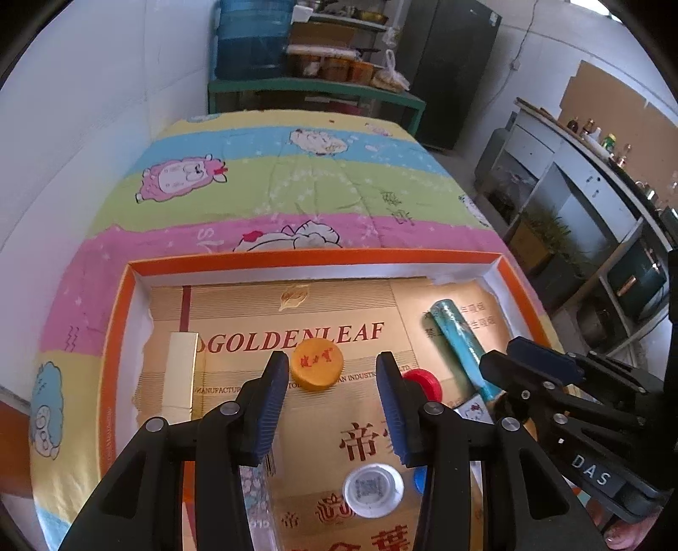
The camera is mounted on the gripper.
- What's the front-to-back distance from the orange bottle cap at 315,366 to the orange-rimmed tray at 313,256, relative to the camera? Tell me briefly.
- Close to 0.027 meters.
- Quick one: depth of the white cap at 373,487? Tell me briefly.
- It's about 0.111 meters away.
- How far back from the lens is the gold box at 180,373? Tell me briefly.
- Roughly 0.115 meters from the viewpoint.
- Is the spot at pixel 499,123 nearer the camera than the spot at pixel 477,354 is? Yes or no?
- no
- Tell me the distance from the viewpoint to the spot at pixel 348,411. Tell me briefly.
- About 0.137 meters.
